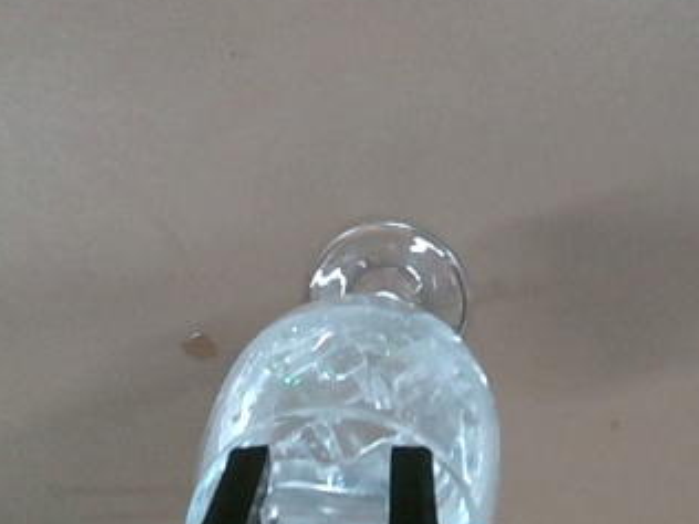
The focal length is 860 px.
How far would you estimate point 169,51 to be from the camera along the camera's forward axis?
359mm

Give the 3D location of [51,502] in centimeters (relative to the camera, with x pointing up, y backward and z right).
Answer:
(-10.9, -40.8, -13.6)

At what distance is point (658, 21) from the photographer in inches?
13.22

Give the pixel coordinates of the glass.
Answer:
(361,467)

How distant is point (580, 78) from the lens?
0.34m

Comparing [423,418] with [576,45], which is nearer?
[423,418]

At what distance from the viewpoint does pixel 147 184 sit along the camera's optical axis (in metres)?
0.37

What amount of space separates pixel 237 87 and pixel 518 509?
22.2 centimetres

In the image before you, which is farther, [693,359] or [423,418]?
[693,359]

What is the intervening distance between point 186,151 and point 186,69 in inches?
1.37

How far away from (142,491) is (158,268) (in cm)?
10.4

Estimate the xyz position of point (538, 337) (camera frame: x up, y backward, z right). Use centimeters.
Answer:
(-3.2, -36.9, 8.1)

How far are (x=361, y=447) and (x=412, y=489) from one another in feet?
0.10

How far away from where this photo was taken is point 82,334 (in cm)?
38.9

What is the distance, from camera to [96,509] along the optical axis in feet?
1.33

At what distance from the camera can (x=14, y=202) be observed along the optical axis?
38.0 centimetres

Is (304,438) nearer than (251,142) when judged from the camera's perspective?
Yes

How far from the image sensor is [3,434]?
40.3 centimetres
